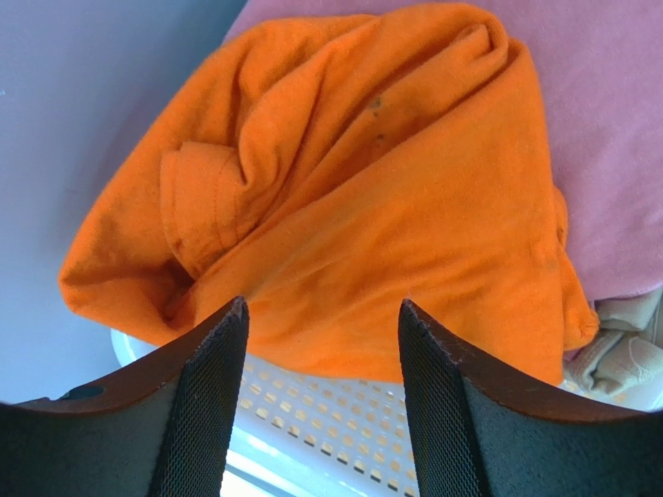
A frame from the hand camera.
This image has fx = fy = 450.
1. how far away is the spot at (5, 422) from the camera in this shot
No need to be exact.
The spot at (5, 422) sits about 4 cm away.
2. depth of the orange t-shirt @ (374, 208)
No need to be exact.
Around 16 cm.
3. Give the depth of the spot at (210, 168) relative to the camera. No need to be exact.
It's 15 cm away.
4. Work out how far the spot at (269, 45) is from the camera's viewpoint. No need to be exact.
Looks like 16 cm.
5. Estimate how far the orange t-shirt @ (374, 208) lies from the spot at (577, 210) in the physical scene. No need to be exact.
Close to 10 cm.
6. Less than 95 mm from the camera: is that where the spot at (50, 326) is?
no
